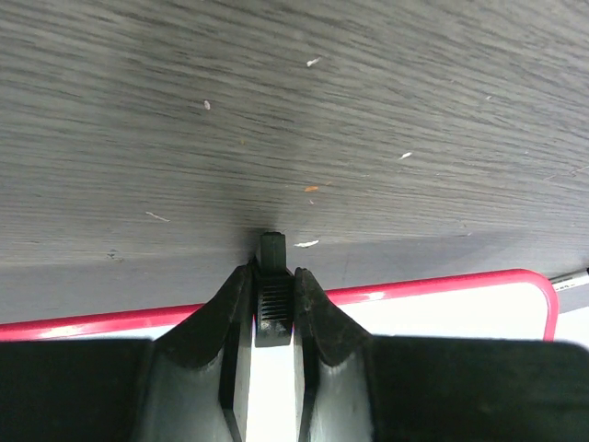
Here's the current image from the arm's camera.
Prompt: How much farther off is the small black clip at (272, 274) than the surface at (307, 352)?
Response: 7.1 cm

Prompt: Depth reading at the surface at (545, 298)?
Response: 19.3 cm

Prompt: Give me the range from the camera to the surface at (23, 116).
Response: 7.6 cm

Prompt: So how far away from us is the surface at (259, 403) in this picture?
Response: 16.2 cm

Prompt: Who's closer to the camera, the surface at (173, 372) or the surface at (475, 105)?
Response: The surface at (173, 372)

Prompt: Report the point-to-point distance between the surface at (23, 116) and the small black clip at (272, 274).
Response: 8.7 cm

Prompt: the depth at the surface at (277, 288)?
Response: 13.4 cm

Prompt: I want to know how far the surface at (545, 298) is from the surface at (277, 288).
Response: 13.9 cm

